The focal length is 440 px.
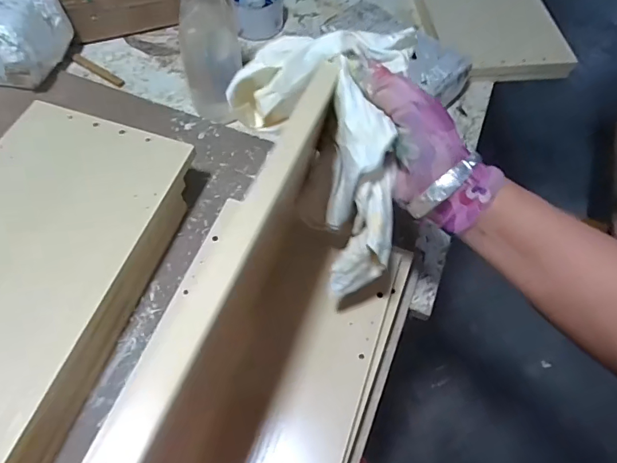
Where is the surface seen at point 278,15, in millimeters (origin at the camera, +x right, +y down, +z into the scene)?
(-48, -347, 710)

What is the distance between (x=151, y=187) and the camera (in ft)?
1.630

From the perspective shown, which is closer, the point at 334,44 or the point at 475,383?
the point at 334,44

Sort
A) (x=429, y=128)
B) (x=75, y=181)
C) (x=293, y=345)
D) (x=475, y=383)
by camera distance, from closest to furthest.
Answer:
1. (x=429, y=128)
2. (x=293, y=345)
3. (x=75, y=181)
4. (x=475, y=383)

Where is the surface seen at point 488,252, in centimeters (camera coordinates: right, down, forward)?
(13.1, 1.5, 32.2)

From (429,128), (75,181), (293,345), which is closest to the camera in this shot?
(429,128)

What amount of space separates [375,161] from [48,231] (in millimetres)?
349

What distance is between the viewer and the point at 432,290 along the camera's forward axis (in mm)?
503

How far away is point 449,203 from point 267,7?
535 mm

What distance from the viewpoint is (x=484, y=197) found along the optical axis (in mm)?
299

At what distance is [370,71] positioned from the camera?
1.015 ft

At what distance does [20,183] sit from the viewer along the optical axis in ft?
1.491

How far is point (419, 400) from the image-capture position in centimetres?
137.5

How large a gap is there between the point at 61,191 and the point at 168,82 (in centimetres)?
26.6

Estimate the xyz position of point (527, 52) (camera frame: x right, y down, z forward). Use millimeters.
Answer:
(338, -276, 682)

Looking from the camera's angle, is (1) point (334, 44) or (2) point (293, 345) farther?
(2) point (293, 345)

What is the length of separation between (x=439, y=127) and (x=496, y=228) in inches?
3.15

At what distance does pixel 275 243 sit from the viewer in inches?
16.94

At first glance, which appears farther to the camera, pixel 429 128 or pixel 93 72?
pixel 93 72

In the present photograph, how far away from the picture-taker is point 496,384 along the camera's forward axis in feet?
4.243

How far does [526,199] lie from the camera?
30.0 cm

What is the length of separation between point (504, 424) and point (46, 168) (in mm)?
1343

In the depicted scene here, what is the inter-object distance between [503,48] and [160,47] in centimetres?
54.0
